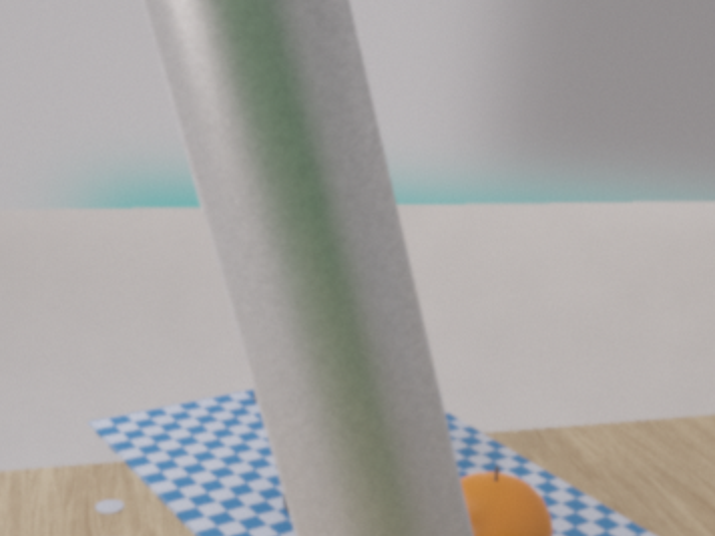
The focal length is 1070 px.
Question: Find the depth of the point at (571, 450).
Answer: 35.8 in

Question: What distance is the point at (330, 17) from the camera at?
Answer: 8.4 in

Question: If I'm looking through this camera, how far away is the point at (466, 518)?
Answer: 9.7 in

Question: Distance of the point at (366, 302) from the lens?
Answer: 8.6 in

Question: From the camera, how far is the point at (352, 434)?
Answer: 8.8 in

